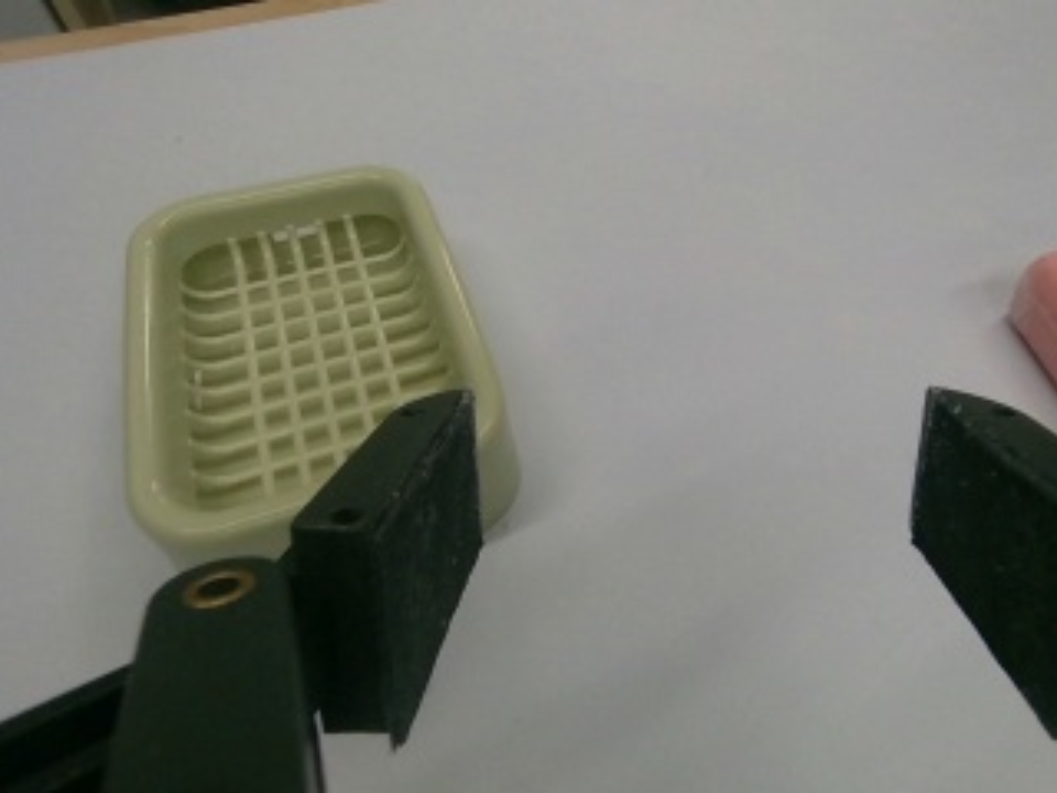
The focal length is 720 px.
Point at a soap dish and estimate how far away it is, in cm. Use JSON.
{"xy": [312, 355], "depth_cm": 20.6}
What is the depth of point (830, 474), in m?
0.205
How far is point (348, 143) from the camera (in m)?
0.291
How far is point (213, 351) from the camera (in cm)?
20.2
